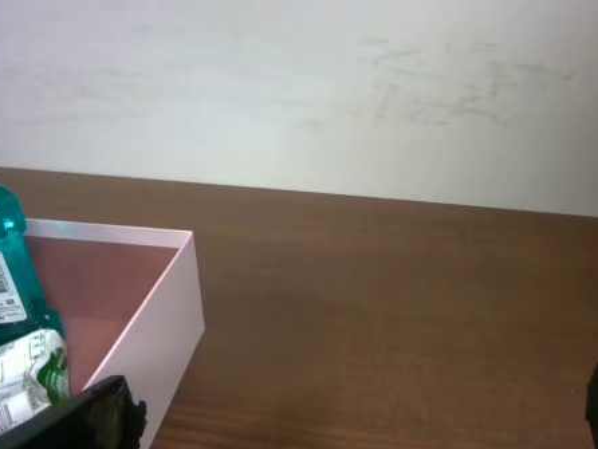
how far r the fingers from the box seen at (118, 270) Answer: The box seen at (118, 270) is 29cm away.
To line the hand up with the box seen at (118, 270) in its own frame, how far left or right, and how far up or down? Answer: Shift 17cm to the left and 9cm down.
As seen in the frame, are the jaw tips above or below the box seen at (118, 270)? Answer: In the frame, the jaw tips are below the box seen at (118, 270).
